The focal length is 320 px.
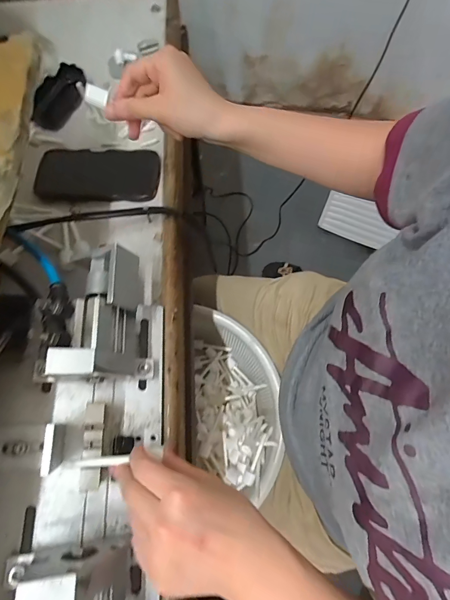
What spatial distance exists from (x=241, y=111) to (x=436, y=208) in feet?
0.708

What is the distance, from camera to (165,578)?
0.207m

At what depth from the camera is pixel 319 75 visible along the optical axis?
119.1cm

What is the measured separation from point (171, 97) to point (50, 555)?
408 millimetres

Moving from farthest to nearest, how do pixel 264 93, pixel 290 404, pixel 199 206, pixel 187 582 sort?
pixel 264 93 → pixel 199 206 → pixel 290 404 → pixel 187 582

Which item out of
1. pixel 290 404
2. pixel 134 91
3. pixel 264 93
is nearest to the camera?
pixel 134 91

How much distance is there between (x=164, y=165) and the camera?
451 mm

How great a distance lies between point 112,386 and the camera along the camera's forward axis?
33.2 cm

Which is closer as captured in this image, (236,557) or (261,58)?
(236,557)

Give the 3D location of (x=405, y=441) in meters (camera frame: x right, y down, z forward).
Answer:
(0.100, 0.078, 0.180)

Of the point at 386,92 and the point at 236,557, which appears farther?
the point at 386,92

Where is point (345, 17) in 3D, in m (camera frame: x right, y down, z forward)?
(0.342, -0.805, 0.922)

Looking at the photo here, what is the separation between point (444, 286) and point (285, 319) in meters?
0.344

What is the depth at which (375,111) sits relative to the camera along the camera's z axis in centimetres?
126.4

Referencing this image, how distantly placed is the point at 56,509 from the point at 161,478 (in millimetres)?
130

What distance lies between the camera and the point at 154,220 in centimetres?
42.8

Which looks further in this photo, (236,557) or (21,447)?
(21,447)

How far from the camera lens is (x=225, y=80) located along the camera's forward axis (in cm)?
136.6

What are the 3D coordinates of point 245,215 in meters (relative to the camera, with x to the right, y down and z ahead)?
(0.079, -0.334, 1.281)

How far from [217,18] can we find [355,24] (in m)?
0.468

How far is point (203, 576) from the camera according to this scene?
8.38 inches

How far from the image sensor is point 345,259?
128.9 centimetres

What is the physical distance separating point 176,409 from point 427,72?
1.272 meters
